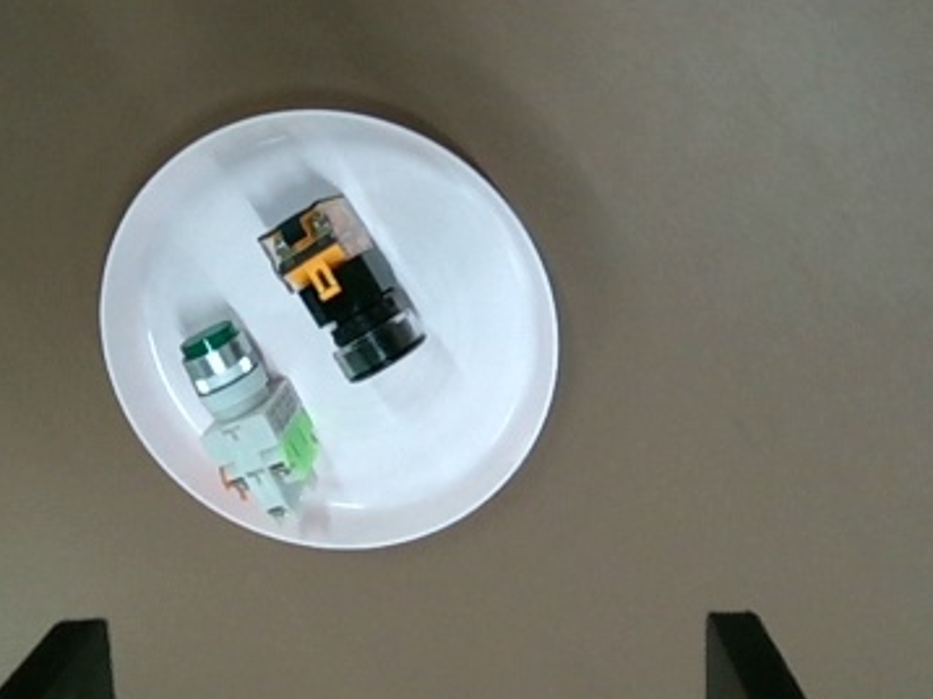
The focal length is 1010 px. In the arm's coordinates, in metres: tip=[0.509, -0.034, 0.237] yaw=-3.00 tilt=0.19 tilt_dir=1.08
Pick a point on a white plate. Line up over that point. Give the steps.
White plate: pixel (426, 436)
Spot straight below the gripper: (509, 257)
Error right in the picture ≈ -0.035 m
Error up in the picture ≈ -0.078 m
Picture right, in the arm's axes = (cos(yaw), sin(yaw)) = (cos(-3.00), sin(-3.00)) = (-0.990, -0.141)
Picture up, in the arm's axes = (-sin(yaw), cos(yaw)) = (0.141, -0.990)
Move = error right × picture right + error up × picture up = -0.035 × (-0.990, -0.141) + (-0.078) × (0.141, -0.990) = (0.024, 0.082) m
Goal = tip + move = (0.509, -0.034) + (0.024, 0.082) = (0.533, 0.048) m
Length of the move = √(0.024² + 0.082²) = 0.085 m
Already lined up (within 0.02 m)? 0.085 ≥ 0.02, so no
